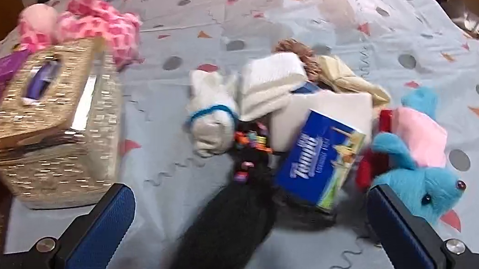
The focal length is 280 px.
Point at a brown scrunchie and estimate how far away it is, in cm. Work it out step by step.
Location: (290, 45)
Edge pixels: (281, 40), (319, 72)
Apparent size = sqrt((319 - 281)**2 + (72 - 40)**2) = 50 px
True size ~ 6.5 cm
Depth = focal length * true size / apparent size = 280 * 6.5 / 50 = 36.4 cm
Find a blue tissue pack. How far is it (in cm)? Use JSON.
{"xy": [313, 171], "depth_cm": 22.3}
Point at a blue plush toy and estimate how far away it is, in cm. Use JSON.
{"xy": [430, 192], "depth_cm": 16.6}
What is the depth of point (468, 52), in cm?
40.5
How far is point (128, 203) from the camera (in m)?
0.10
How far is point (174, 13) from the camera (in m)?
0.57
